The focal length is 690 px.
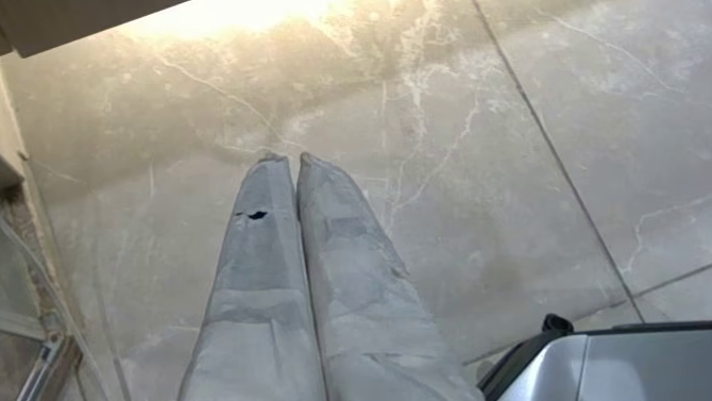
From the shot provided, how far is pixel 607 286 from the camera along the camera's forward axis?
0.73m

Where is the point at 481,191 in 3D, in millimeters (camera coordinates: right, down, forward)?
(121, -9, 735)

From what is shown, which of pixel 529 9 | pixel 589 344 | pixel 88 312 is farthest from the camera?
pixel 529 9

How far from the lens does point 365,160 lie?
0.72 meters

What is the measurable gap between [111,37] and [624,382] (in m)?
0.57

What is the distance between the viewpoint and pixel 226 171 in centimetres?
69.4

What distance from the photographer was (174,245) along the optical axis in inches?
26.16

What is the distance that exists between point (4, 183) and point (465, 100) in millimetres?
473

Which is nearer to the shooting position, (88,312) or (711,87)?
(88,312)

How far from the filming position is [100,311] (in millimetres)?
630

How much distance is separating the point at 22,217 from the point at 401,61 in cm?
42.1

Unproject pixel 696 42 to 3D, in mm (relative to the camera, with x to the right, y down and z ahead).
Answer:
(358, -171, 826)

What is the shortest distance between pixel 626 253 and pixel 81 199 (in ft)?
1.79

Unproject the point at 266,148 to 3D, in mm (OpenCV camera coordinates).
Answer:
(-95, -54, 706)

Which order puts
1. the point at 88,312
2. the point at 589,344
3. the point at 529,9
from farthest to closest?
the point at 529,9 > the point at 88,312 > the point at 589,344

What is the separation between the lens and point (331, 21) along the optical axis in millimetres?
762

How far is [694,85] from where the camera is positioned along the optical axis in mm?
810

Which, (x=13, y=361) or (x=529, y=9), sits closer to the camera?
(x=13, y=361)

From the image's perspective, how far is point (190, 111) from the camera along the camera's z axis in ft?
2.32

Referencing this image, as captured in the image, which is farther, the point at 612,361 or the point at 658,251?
the point at 658,251

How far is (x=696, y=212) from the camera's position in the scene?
30.26 inches

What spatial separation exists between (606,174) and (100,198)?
1.690 feet

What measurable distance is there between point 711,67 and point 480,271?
0.35 m
